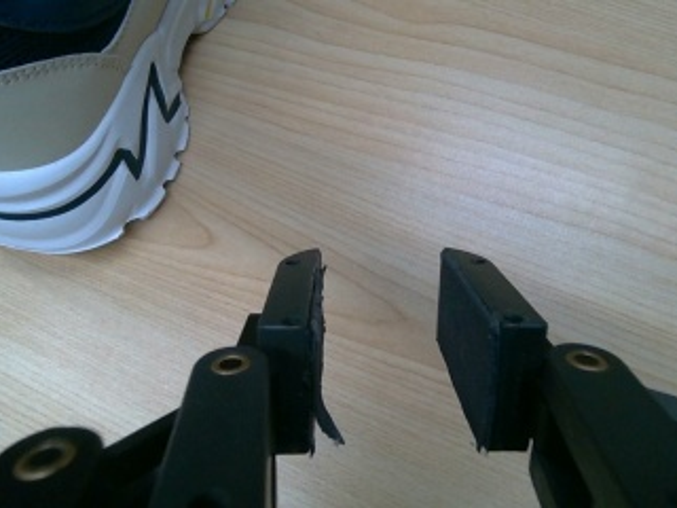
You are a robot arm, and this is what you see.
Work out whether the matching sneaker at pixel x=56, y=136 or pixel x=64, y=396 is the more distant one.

pixel x=64, y=396

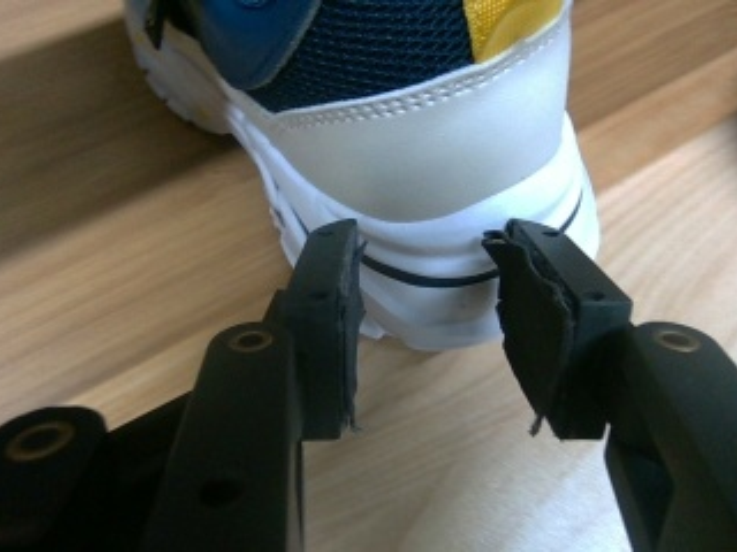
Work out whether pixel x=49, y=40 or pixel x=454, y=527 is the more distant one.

pixel x=49, y=40

